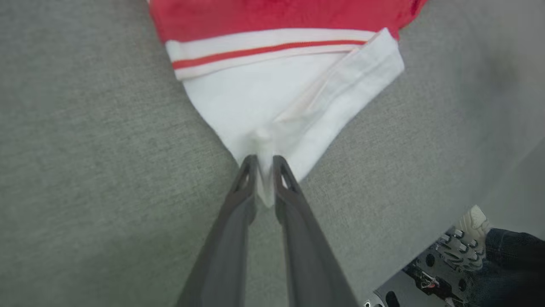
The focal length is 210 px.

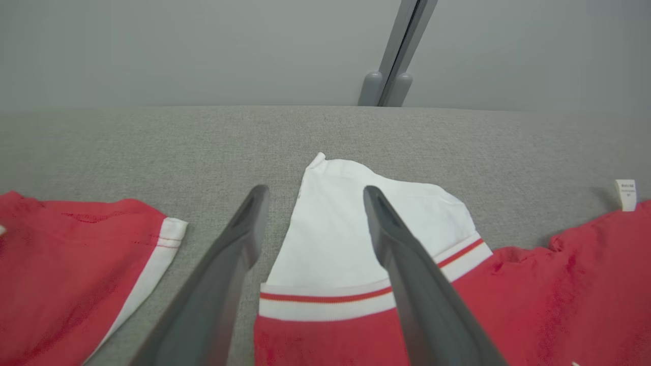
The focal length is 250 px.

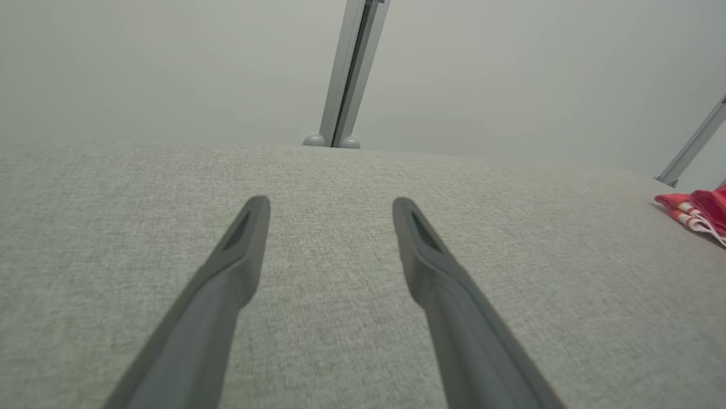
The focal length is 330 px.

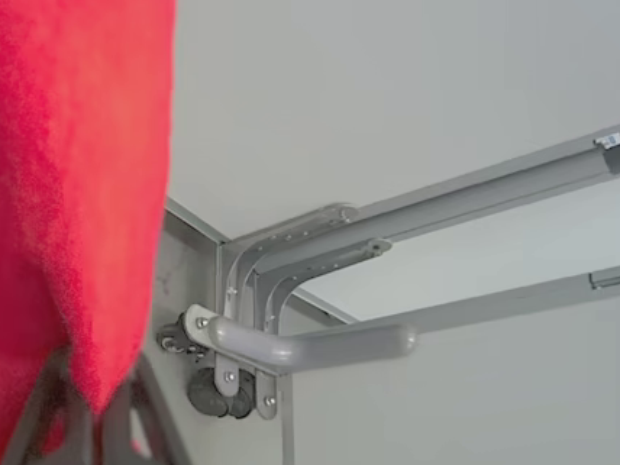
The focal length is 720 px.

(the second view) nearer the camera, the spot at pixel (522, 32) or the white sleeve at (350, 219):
white sleeve at (350, 219)
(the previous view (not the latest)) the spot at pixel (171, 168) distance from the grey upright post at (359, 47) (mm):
414
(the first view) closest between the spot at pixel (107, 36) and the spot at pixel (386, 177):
spot at pixel (107, 36)
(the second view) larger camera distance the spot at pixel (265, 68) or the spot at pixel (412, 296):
spot at pixel (265, 68)
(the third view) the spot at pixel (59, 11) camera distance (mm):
350
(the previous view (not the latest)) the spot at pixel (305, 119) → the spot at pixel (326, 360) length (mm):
484
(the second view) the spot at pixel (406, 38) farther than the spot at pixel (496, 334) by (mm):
341
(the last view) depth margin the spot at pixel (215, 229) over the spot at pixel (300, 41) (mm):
226
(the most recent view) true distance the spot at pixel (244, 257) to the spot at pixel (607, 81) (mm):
404
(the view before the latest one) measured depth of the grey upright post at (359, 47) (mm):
519
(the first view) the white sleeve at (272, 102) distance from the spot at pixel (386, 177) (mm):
98
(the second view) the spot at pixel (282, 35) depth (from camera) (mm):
461
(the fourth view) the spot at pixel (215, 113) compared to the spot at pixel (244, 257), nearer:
spot at pixel (215, 113)
